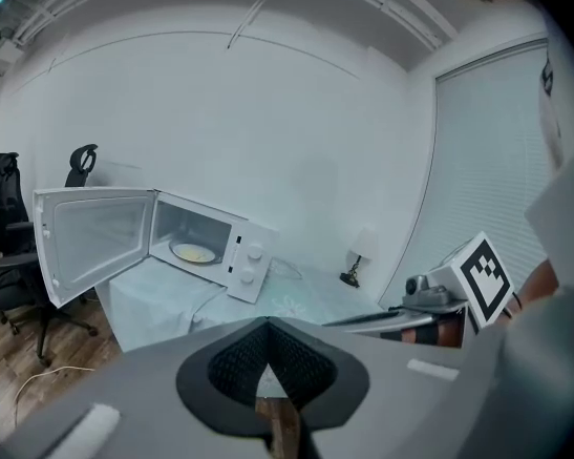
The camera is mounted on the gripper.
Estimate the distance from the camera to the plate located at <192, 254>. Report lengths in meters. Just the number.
0.490
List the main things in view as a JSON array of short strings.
["microwave", "plate", "table", "lamp", "office chair", "window blind", "black and white marker", "gripper"]
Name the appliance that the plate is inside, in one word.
Microwave
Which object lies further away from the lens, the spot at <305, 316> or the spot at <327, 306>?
spot at <327, 306>
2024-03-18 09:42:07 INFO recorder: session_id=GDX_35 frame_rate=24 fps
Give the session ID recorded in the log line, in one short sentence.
The session ID is GDX_35.
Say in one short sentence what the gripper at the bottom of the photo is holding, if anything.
The gripper isn't holding anything.
